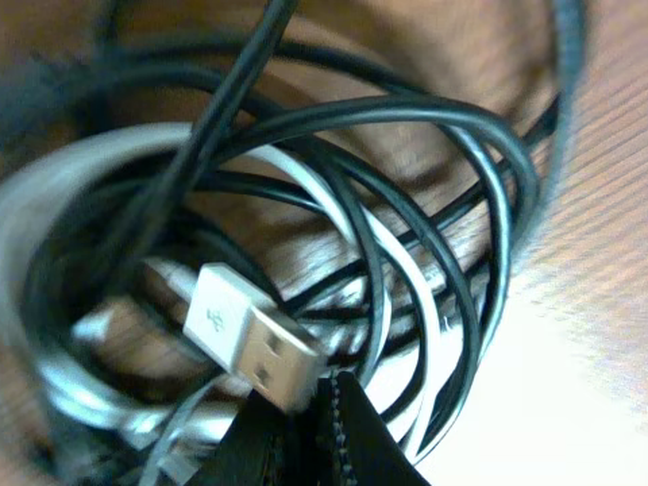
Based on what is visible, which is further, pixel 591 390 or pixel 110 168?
pixel 591 390

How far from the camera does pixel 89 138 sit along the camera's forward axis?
0.100 metres

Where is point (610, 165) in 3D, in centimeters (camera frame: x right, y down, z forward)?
(7.8, -2.1, 12.1)

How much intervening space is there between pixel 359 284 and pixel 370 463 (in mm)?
63

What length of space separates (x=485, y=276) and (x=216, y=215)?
0.240 ft

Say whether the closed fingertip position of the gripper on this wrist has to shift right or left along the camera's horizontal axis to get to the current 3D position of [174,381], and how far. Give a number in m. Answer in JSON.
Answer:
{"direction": "left", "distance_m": 0.038}

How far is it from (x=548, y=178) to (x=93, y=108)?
117mm

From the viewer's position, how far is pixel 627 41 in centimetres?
11.2

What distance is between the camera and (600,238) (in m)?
0.128

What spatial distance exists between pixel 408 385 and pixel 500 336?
1.33 inches

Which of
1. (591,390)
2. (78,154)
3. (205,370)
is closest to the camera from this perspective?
(78,154)

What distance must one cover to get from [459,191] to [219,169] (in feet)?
0.206

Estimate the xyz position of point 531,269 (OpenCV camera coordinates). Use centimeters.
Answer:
(6.0, 0.8, 12.8)

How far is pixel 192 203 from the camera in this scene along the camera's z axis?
0.361 ft

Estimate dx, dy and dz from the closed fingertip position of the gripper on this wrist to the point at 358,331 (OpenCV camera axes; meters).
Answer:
(0.014, -0.009, 0.027)

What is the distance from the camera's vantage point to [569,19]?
108 mm

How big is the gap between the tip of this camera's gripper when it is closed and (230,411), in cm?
3.5

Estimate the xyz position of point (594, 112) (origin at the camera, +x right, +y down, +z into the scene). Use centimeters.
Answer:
(7.1, -3.4, 11.6)

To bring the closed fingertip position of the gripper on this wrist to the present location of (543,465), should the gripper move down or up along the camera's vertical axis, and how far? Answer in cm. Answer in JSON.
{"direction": "down", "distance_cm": 4.2}

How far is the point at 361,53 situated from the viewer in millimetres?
105

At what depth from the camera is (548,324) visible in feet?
0.440

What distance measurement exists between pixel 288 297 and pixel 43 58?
0.268ft

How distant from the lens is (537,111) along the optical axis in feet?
0.375

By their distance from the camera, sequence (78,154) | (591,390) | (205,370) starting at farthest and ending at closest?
1. (591,390)
2. (205,370)
3. (78,154)

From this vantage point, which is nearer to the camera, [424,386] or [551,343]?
[424,386]

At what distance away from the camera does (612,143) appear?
4.71 inches
